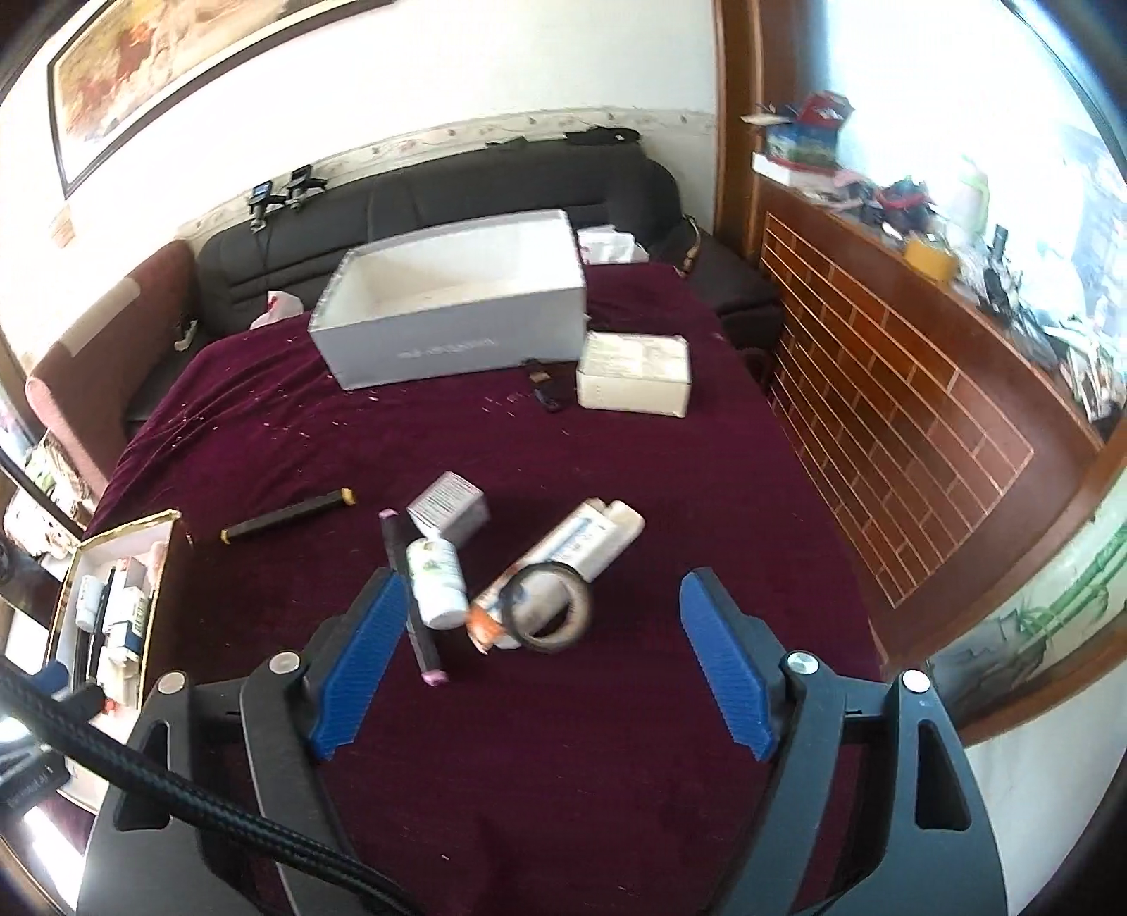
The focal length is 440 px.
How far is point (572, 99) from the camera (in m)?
1.157
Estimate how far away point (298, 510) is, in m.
0.348
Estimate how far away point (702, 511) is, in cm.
32.5
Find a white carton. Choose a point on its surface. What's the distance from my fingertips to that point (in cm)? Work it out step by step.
Where the fingertips would meet: at (546, 583), depth ≈ 12.9 cm
White carton: at (639, 373), depth ≈ 38.2 cm
Ahead = object depth - fingertip depth = 38.2 - 12.9 = 25.3 cm
Right of the fingertips ≈ 8.7 cm
Down from the fingertips ≈ -11.8 cm
Total distance = sqrt(ahead^2 + right^2 + down^2) = sqrt(25.3^2 + 8.7^2 + (-11.8)^2) = 29.2 cm
